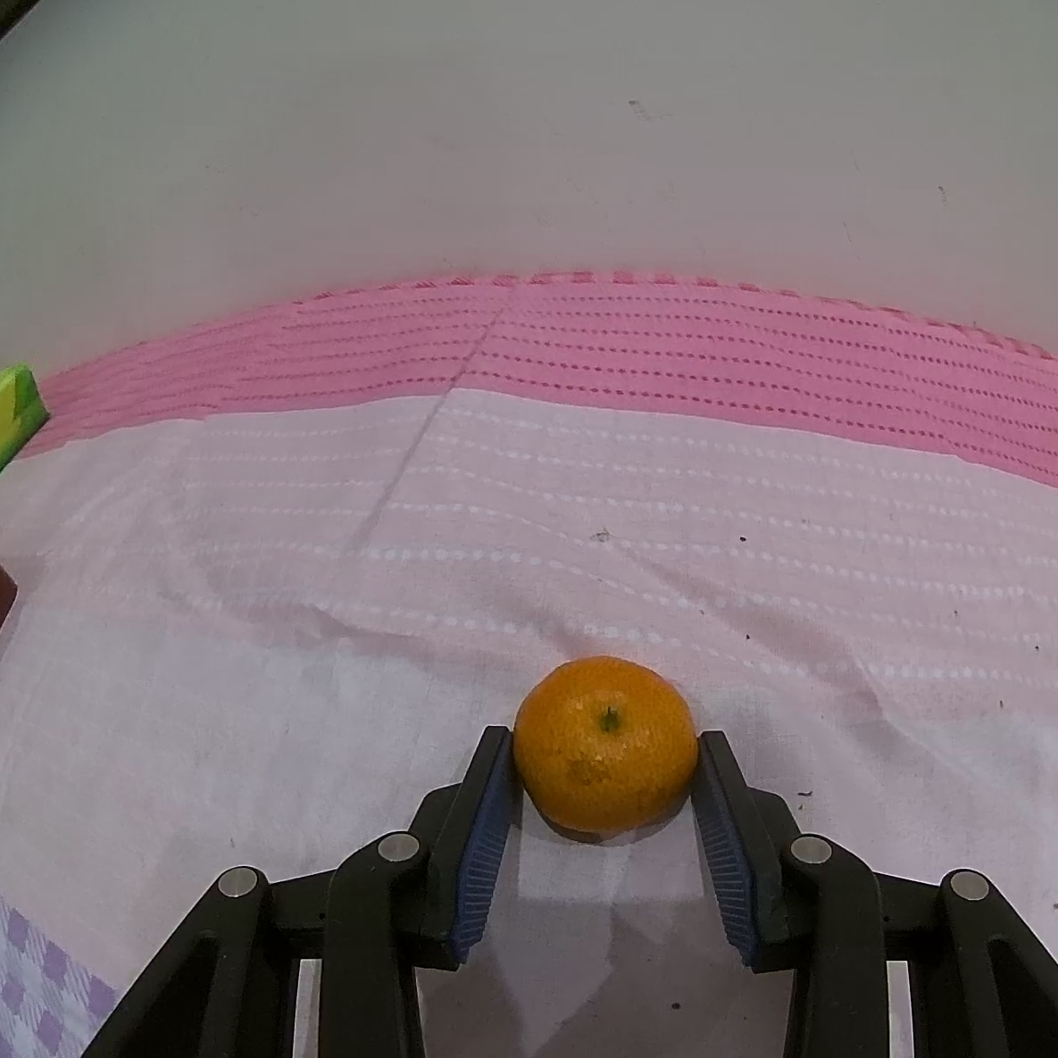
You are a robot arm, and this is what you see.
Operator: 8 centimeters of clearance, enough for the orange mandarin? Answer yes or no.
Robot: Yes.
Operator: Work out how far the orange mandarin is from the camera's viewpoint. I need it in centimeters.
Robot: 9.9
